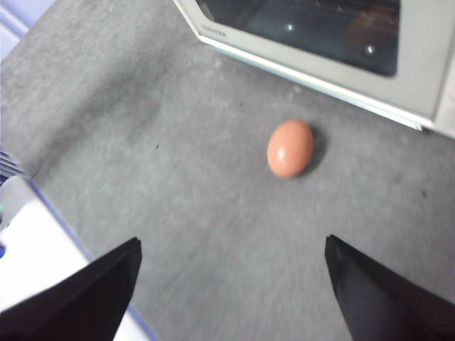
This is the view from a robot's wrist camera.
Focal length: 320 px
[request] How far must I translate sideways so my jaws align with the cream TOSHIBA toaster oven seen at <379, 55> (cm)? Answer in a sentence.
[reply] I need to move sideways to line up with the cream TOSHIBA toaster oven seen at <379, 55>, and the move is 11.2 cm to the right.
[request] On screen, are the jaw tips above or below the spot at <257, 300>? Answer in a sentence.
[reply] In the image, the jaw tips are above the spot at <257, 300>.
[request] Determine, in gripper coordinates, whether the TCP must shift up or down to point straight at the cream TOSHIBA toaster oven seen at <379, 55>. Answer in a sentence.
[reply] For pointing at the cream TOSHIBA toaster oven seen at <379, 55>, the required vertical shift in the gripper's frame is up.
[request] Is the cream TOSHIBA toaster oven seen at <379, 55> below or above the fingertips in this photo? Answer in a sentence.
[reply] In the photo, the cream TOSHIBA toaster oven seen at <379, 55> is above the fingertips.
